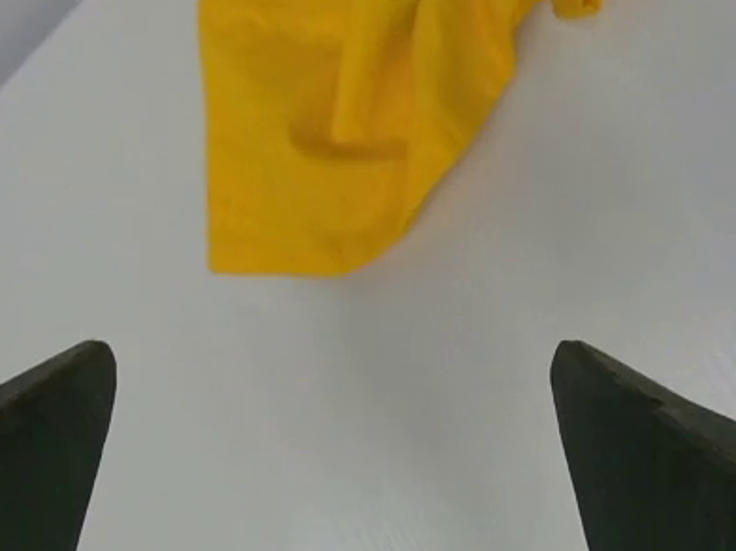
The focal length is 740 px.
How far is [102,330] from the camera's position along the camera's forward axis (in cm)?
43.8

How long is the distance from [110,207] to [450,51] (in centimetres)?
22.9

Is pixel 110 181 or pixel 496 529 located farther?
pixel 110 181

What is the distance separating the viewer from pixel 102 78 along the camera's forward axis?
0.431 m

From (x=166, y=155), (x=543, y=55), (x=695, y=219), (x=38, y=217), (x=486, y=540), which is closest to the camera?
(x=695, y=219)

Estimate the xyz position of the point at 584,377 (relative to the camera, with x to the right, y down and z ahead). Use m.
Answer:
(0.038, 0.018, 0.132)

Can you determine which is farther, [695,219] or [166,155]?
[166,155]

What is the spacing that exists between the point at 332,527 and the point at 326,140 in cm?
19.3

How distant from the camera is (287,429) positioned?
382mm

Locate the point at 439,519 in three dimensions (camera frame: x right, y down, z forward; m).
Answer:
(0.033, 0.113, 0.346)

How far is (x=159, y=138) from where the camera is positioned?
0.412 meters

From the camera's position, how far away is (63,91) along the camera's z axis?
1.464 ft

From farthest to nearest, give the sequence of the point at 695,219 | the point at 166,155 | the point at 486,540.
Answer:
the point at 166,155 → the point at 486,540 → the point at 695,219

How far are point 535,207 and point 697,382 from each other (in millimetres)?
95

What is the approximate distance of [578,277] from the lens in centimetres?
31.2

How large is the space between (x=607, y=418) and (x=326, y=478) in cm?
27.0

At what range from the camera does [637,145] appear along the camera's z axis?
0.299 m

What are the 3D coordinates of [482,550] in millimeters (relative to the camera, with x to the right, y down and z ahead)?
(52, 124, 337)

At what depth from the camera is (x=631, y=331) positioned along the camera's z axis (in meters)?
0.304

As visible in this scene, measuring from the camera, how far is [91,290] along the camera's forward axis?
0.442 metres

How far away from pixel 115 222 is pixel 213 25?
0.427 ft

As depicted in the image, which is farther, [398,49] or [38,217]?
[38,217]

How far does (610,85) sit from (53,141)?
1.088 ft
